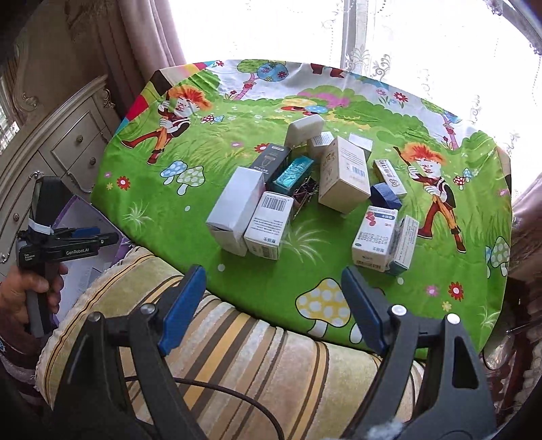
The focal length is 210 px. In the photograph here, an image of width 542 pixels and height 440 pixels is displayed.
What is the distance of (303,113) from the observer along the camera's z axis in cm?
45.2

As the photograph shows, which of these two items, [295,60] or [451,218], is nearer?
[451,218]

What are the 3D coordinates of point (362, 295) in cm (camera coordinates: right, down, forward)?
(4.0, 3.9, 8.3)

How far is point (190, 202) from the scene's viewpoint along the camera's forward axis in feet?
1.01

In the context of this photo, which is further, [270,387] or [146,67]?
[146,67]

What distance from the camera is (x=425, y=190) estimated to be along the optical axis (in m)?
0.30

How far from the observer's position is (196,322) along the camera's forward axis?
162 millimetres

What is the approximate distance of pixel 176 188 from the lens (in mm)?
324

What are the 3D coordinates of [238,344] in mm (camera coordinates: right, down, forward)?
(-31, 117, 152)

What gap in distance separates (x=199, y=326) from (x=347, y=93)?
59.4 centimetres

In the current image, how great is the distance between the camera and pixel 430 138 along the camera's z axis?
15.09 inches

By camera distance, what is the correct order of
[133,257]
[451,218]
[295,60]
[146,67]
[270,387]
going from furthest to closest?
[295,60]
[146,67]
[451,218]
[133,257]
[270,387]

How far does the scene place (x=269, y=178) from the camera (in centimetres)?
27.7

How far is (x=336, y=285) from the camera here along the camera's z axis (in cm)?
22.8

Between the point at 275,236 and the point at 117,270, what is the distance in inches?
8.05

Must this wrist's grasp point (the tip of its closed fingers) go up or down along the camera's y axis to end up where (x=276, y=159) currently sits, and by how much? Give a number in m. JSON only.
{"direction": "up", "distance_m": 0.111}

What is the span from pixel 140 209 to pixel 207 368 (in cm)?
28.4

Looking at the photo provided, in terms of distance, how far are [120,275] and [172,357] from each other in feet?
0.41

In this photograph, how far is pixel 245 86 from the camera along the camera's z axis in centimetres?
54.1

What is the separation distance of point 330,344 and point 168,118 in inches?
21.78

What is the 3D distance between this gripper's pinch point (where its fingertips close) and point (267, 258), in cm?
12.1

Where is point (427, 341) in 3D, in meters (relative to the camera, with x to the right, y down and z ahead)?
(0.060, 0.051, 0.052)

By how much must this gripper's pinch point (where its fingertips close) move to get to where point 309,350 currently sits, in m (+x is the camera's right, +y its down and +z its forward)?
(0.031, 0.095, 0.032)

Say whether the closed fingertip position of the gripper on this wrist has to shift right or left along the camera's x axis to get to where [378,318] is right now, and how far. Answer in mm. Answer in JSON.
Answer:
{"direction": "right", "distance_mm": 40}

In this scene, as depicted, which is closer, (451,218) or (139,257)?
(139,257)

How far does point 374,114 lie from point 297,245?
0.40 meters

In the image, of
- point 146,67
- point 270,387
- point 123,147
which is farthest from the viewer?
point 146,67
